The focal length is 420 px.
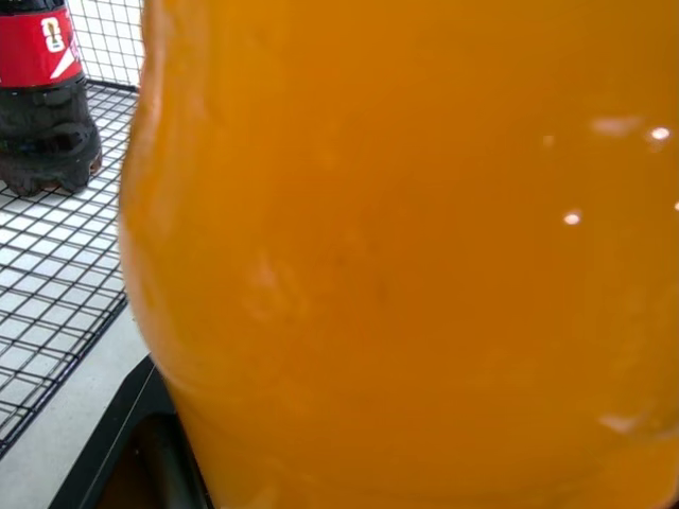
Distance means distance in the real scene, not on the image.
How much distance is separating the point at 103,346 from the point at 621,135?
0.201m

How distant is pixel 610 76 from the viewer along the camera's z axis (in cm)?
4.2

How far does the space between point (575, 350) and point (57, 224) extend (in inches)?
10.64

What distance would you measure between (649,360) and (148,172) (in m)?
0.072

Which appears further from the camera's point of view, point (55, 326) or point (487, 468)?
point (55, 326)

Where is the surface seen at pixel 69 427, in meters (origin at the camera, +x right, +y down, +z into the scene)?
(-0.101, 0.065, 0.156)

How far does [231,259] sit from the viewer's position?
0.177 feet

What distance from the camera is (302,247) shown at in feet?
0.165

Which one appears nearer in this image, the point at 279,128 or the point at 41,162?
the point at 279,128

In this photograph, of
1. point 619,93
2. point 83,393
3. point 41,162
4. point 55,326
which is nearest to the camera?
point 619,93

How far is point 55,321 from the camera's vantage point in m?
0.191

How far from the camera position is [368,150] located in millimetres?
50

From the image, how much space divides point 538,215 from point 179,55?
1.96 inches

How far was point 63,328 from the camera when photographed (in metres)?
0.189

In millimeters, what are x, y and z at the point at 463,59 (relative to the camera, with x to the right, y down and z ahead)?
(14, -22, 46)

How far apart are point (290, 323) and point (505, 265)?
27mm

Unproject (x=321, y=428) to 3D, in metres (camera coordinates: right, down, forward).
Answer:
(-0.002, 0.022, 0.052)

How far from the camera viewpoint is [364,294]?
0.050 meters

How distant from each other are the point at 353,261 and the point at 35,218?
0.260m

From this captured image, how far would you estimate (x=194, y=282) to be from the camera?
57 millimetres

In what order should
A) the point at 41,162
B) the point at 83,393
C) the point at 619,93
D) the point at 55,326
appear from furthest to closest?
the point at 41,162
the point at 55,326
the point at 83,393
the point at 619,93

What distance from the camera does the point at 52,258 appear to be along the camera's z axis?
0.220 meters
